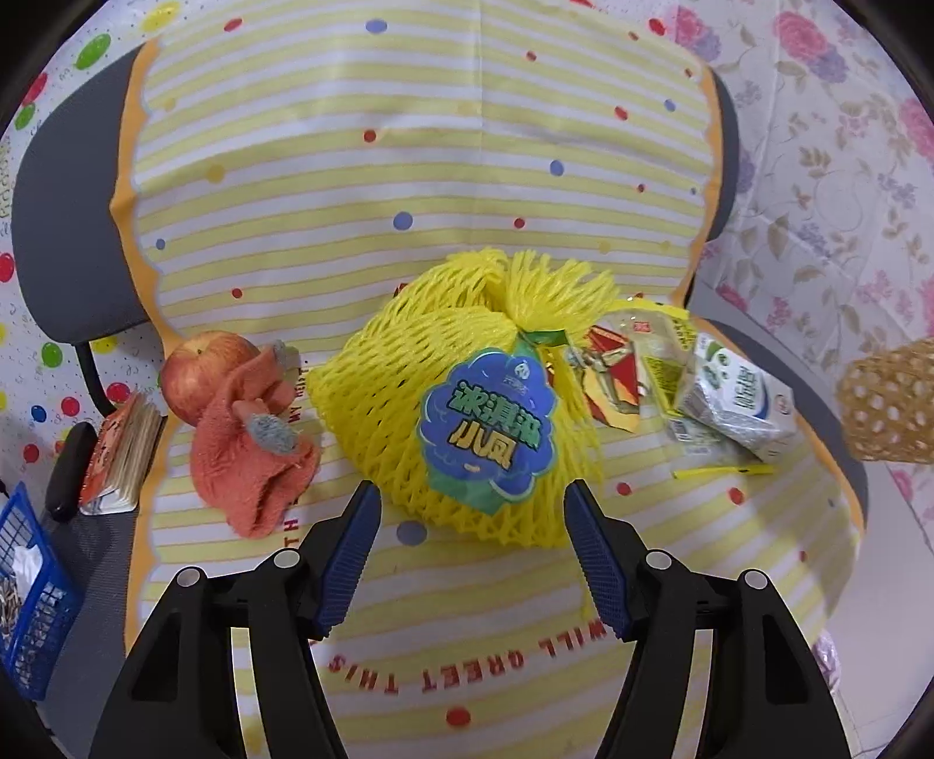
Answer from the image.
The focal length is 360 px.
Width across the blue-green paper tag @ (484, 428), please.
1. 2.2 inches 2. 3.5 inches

1

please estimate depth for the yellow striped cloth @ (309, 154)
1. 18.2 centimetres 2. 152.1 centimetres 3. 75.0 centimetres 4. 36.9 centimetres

1

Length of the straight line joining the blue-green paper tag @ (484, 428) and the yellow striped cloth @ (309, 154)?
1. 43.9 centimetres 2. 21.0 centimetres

2

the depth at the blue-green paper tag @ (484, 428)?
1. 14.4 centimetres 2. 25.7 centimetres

1

